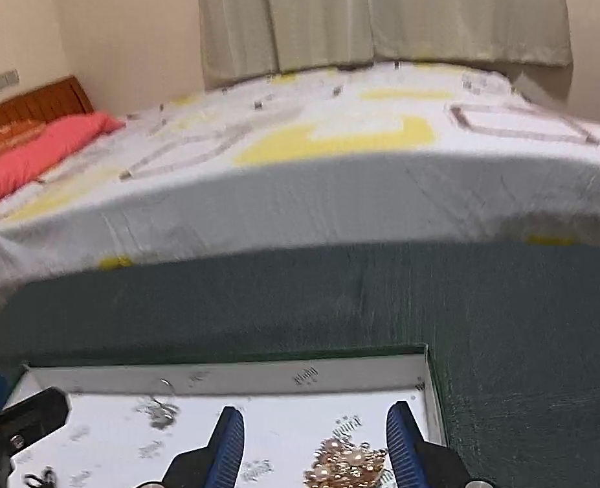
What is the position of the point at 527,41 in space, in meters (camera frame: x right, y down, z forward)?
(0.948, -0.934, 1.356)

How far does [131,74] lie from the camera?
189.5 cm

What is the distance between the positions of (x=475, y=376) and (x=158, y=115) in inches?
62.51

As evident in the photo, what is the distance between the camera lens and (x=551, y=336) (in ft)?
0.82

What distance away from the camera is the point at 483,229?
40.5 cm

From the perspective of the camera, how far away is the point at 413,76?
1.19 meters

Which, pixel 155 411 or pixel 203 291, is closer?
pixel 155 411

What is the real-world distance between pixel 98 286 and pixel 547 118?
0.73 m

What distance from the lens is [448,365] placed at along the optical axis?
0.25 metres

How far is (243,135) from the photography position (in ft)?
2.25

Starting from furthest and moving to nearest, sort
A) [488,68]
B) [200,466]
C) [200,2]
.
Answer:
[200,2] → [488,68] → [200,466]

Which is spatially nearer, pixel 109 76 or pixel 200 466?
pixel 200 466

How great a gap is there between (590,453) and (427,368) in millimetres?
115

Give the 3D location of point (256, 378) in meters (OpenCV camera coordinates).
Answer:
(-0.028, 0.085, 0.243)

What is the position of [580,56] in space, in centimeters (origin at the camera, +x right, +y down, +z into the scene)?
(126.0, -95.5, 136.4)

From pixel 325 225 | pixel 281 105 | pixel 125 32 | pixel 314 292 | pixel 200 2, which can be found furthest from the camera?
pixel 125 32

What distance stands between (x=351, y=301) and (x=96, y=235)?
0.41 m

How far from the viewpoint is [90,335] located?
381mm

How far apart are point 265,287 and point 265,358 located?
156 millimetres

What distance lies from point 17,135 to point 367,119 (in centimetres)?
135.7

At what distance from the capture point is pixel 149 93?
1939mm

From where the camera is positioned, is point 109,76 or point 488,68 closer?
point 488,68

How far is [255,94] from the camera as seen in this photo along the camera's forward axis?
1324mm
